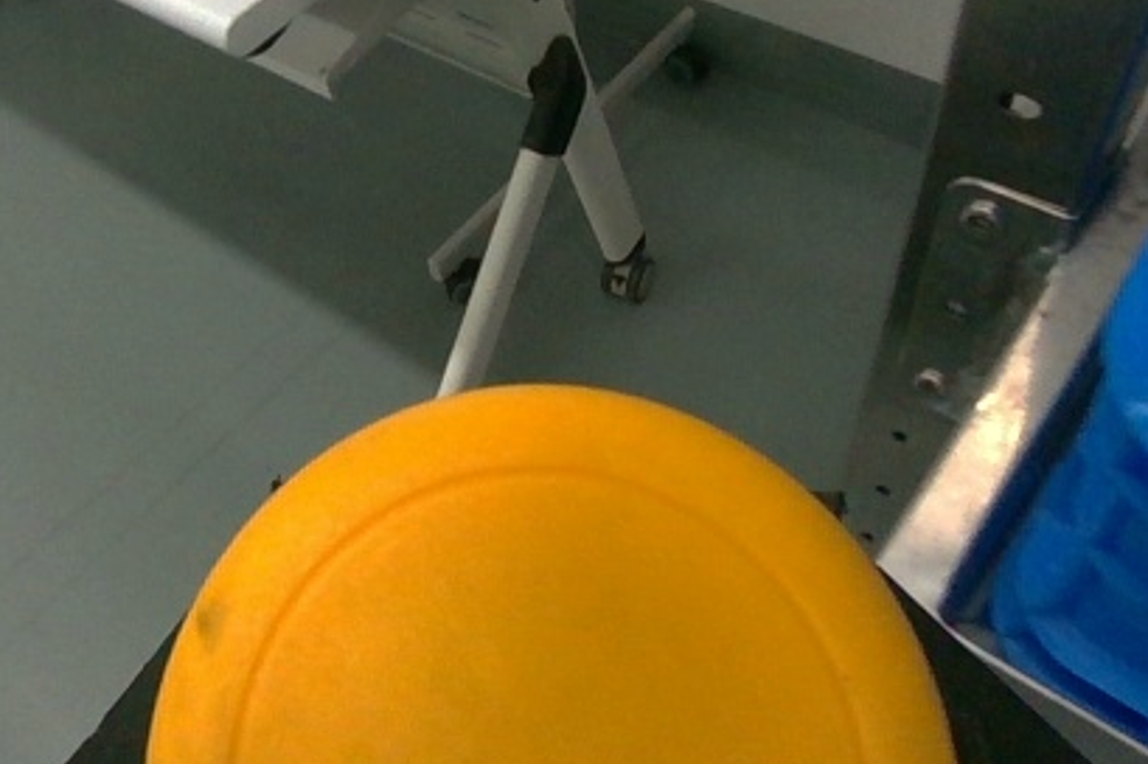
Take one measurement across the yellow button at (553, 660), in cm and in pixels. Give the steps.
Physical size ~ 4.3 cm
Edge pixels: (169, 660), (924, 660)
Apparent size = 924 - 169 = 755 px
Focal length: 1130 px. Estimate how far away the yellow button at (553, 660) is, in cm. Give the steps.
Depth = focal length * physical size / apparent size = 1130 * 4.3 / 755 = 6.4 cm
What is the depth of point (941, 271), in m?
0.41
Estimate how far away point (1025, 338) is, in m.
0.36
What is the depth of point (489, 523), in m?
0.07
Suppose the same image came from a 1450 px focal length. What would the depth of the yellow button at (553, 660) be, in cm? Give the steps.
Depth = focal length * physical size / apparent size = 1450 * 4.3 / 755 = 8.3 cm
